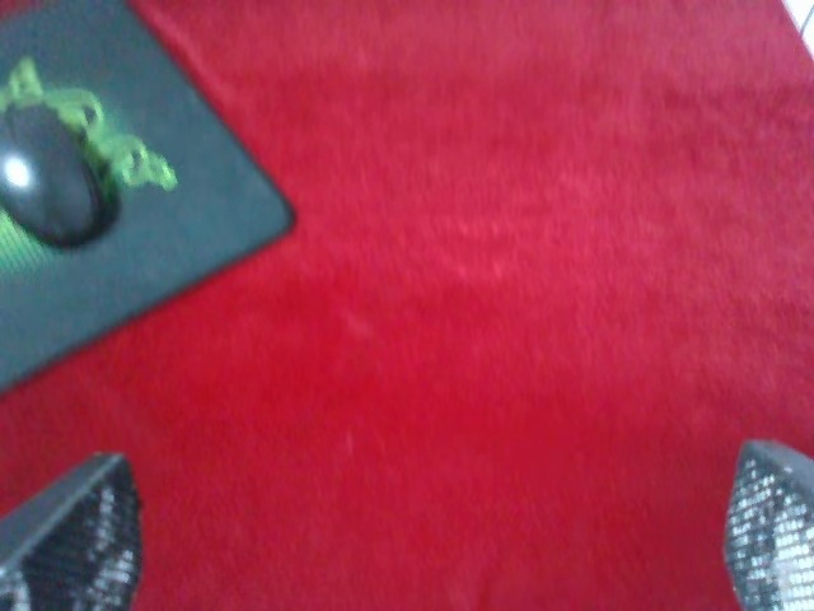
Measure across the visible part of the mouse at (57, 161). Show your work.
Real size ≈ 8.0 cm
Opposite edges: (57, 115), (57, 246)
Size in pixels = 246 − 115 = 131 px
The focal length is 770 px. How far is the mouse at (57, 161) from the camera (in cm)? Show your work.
Depth = focal length × real size / size in pixels = 770 × 8.0 / 131 = 47.0 cm
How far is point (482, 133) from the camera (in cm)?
49.8
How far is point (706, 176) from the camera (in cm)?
47.9
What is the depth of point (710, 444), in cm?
39.0
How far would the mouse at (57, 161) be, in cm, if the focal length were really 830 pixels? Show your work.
Depth = focal length × real size / size in pixels = 830 × 8.0 / 131 = 50.7 cm
